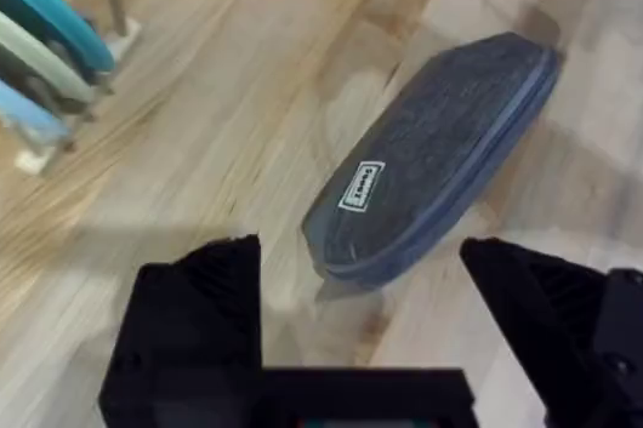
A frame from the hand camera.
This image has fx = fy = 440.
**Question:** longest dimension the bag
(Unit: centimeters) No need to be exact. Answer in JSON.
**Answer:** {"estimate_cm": 22}

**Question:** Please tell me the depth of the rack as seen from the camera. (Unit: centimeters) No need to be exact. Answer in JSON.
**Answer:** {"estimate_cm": 28}

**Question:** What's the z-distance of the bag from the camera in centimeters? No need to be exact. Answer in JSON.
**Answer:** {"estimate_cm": 27}

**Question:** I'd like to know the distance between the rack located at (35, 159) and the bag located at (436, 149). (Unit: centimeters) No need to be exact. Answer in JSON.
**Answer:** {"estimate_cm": 25}

